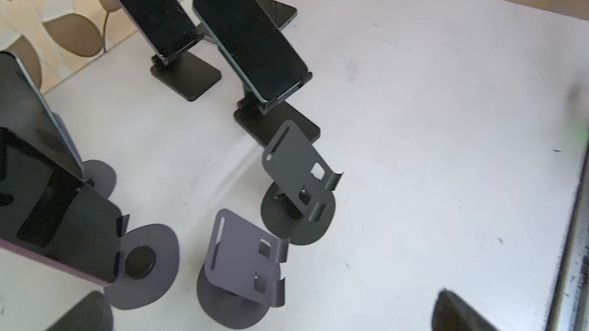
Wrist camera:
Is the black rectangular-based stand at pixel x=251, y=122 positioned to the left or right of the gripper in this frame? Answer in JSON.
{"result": "left"}

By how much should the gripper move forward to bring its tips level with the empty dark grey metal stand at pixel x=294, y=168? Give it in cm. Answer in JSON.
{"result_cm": 20.0}

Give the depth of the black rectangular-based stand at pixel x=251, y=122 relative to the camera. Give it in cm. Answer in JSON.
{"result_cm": 45.4}

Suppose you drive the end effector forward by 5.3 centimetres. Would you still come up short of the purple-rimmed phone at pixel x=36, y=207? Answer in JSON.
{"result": true}

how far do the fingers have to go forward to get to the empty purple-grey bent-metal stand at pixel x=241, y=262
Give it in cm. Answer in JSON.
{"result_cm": 13.6}

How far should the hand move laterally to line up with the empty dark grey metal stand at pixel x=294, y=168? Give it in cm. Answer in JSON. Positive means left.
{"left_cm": -2.4}

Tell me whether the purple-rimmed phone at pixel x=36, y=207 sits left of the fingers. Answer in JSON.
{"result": true}

